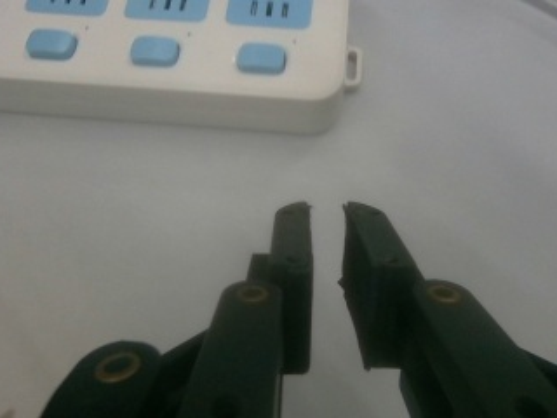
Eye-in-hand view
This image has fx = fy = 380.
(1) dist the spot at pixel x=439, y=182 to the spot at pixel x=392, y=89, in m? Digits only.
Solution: 0.049
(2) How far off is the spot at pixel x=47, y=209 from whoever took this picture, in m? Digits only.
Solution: 0.166
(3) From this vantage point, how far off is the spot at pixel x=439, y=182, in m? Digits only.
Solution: 0.162
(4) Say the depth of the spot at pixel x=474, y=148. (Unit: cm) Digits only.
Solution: 16.6
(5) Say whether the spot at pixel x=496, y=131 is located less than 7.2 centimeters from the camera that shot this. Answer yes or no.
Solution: No.
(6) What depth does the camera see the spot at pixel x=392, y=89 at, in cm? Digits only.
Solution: 17.6
